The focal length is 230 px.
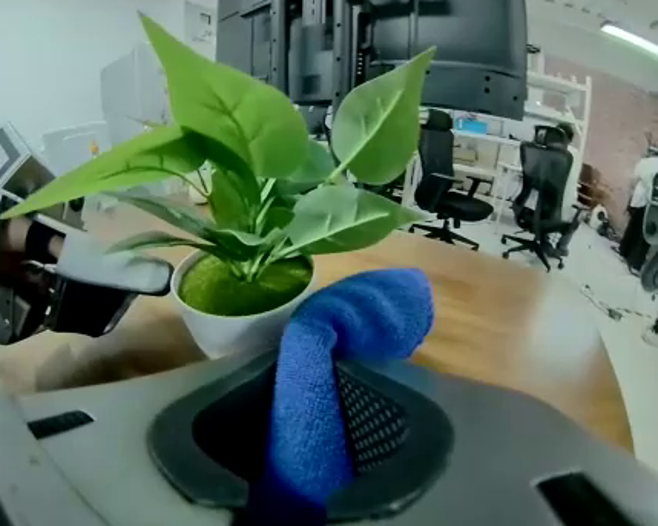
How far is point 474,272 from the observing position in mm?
313

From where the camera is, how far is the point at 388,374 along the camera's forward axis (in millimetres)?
83

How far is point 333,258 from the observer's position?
0.328 meters

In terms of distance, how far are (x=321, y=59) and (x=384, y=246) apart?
2.009 feet

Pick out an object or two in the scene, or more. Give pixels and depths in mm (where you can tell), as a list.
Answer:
- small white flower pot (230, 313)
- blue cloth (342, 333): 105 mm

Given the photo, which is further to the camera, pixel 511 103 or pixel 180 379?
pixel 511 103

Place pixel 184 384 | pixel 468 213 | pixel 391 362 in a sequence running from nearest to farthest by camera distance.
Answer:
1. pixel 184 384
2. pixel 391 362
3. pixel 468 213

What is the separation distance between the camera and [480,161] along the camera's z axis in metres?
2.603

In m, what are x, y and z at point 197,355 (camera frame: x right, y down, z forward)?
(-0.113, 0.083, 0.180)

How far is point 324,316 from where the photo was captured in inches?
4.15

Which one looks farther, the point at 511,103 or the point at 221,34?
the point at 221,34

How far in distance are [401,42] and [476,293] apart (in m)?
0.643

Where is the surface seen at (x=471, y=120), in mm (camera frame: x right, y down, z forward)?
(1749, -1651, 2246)

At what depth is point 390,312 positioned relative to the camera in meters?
0.114

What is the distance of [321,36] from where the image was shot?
0.501 metres

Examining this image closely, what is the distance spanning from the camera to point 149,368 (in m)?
0.158

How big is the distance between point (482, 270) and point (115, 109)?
6.690 feet

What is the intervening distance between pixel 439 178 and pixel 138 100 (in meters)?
2.069
